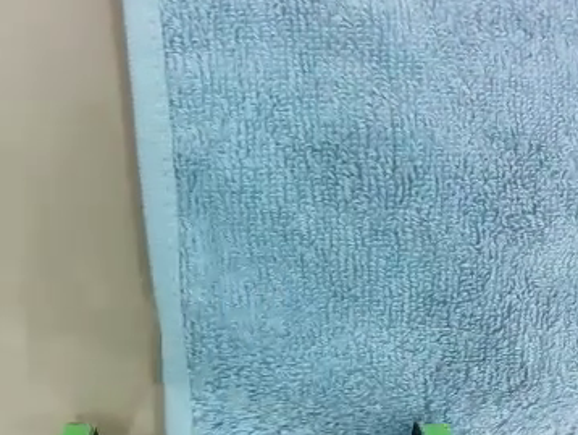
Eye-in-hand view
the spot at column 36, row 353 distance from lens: 0.133 meters
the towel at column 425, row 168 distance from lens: 0.135 meters
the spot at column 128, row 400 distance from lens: 0.139 meters
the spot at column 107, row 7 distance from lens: 0.120 meters
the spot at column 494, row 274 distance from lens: 0.142 meters
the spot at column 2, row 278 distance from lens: 0.129 meters
